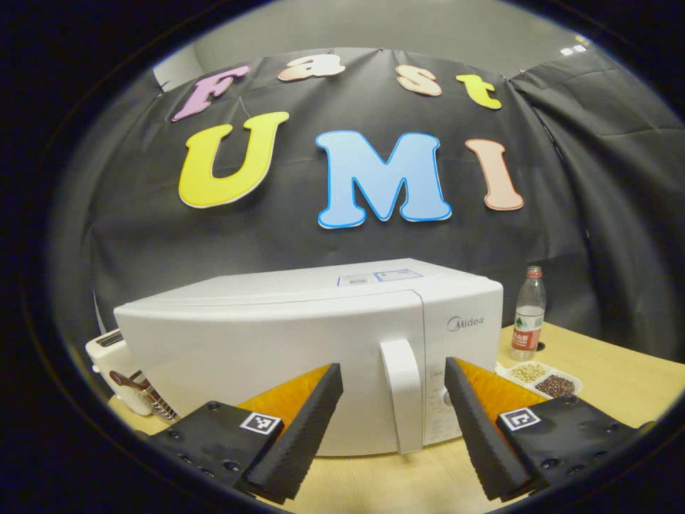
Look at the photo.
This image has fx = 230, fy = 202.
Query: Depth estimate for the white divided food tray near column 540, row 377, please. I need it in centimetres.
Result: about 24.8 cm
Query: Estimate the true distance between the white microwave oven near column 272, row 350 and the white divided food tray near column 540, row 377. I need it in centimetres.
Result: about 46.4 cm
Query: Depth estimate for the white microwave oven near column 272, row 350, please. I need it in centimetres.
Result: about 16.0 cm
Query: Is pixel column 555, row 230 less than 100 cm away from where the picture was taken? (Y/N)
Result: Y
